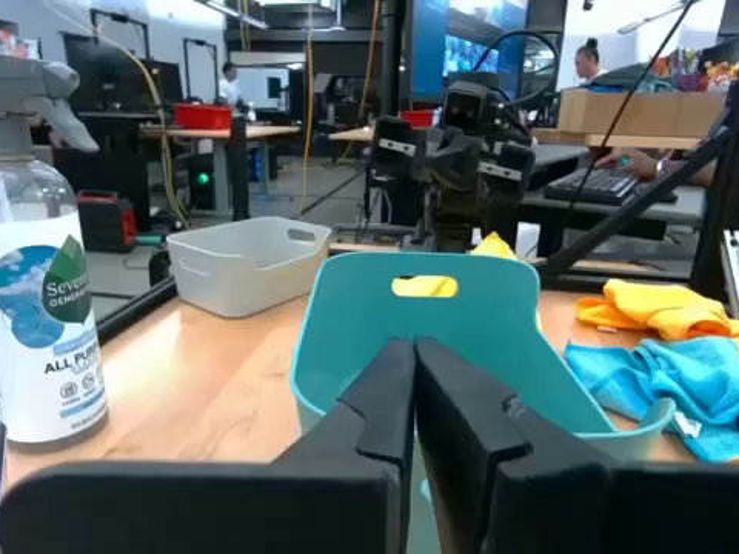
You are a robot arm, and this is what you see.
(1) Using clock directions with 12 straight ahead, is the blue towel seen at x=738, y=414 nearer 3 o'clock or 9 o'clock for someone behind the camera facing the same way?
Solution: 3 o'clock
(2) Viewed in portrait after an anticlockwise quarter-turn, does the teal basket seen at x=481, y=320 lie toward the bottom or top?
Solution: top
